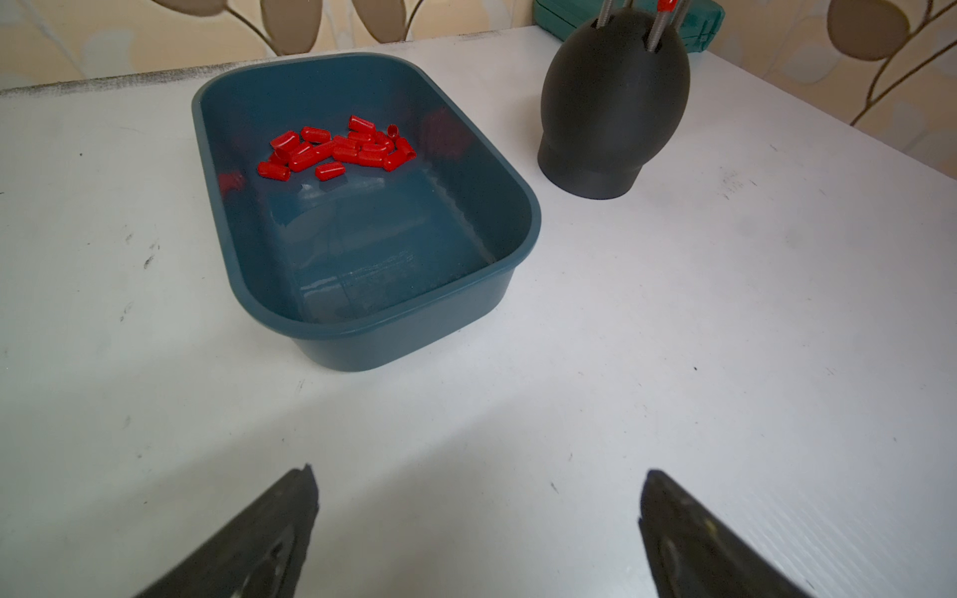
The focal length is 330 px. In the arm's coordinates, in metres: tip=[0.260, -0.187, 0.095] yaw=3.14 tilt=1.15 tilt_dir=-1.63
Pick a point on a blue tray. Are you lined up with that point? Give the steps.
Blue tray: at (374, 258)
Going straight down, the gripper lands at: (458, 526)
Offset right in the picture ≈ -0.068 m
Offset up in the picture ≈ 0.155 m
Picture right, in the arm's axes = (cos(yaw), sin(yaw)) = (cos(3.14), sin(3.14)) = (-1.000, 0.002)
Picture up, in the arm's axes = (-sin(yaw), cos(yaw)) = (-0.002, -1.000)
Move = offset right × picture right + offset up × picture up = -0.068 × (-1.000, 0.002) + 0.155 × (-0.002, -1.000) = (0.068, -0.155) m
Goal = tip + move = (0.260, -0.187) + (0.068, -0.155) = (0.328, -0.342) m
Distance to move = √(0.068² + (-0.155)²) = 0.169 m
Lined up (within 0.02 m)? 0.169 ≥ 0.02, so no
